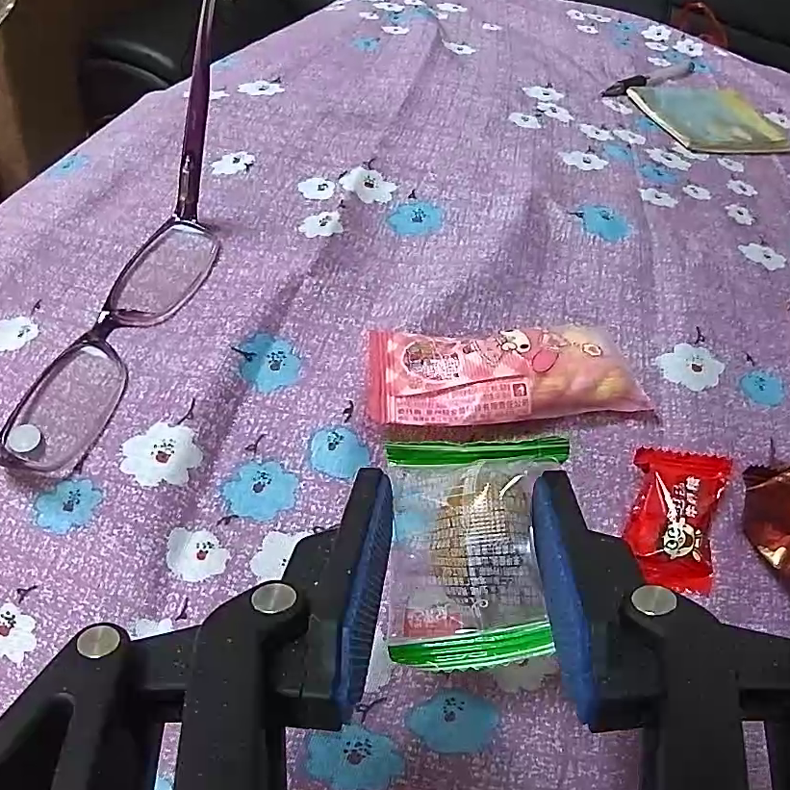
Can you estimate how long the pink packet at [523, 372] is? Give it in m. Leave out the unit.
=> 0.088
Can you measure the purple cloth at [459, 125] to the pink packet at [523, 372]? Give it in m. Leave out the unit.
=> 0.190
Teleop here, how wide is the pink packet at [523, 372] so I can set the jaws? Give it in m. Leave out the unit.
=> 0.030
